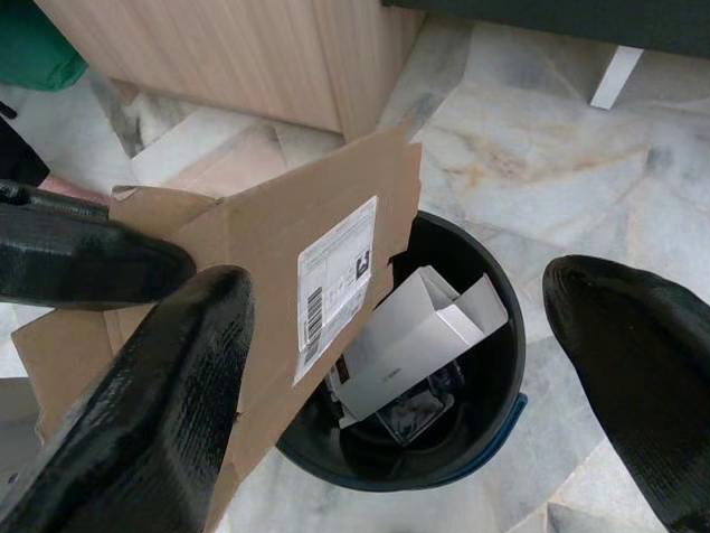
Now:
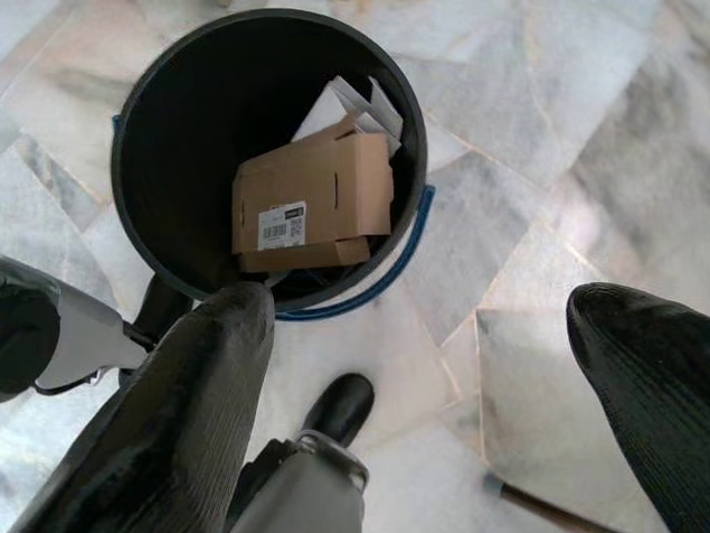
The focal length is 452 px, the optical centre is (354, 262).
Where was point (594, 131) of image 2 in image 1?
hidden
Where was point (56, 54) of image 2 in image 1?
[209, 182]
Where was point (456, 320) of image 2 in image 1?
[524, 509]
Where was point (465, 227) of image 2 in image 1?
[546, 410]
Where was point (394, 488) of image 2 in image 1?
out of view
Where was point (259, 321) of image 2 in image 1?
on the gripper
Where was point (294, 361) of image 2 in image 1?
[350, 511]
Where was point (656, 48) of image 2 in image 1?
out of view
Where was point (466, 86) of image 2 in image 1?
hidden
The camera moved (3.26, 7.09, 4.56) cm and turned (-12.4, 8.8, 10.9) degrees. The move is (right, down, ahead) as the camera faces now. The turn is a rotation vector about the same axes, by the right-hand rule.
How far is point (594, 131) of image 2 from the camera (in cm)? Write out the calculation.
In image 1: hidden, so can't triangulate
Estimated depth ≈ 68.7 cm
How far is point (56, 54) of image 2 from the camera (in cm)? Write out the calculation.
In image 1: (209, 182)
Lens distortion: small
With the camera's turn undone = (209, 182) rotated by (12.4, -8.8, -10.9) degrees = (92, 107)
Shift in y = 107 - 54 = 53 px
Pixels from centre = 107 - 262 = -155 px
Depth = (focal length · move down - pixels from centre · move ahead) / shift = (452 · 7.09 - (-155) · 4.56) / 53 = (3204.68 - (-706.8)) / 53 = 3911.48 / 53 = 73.8 cm
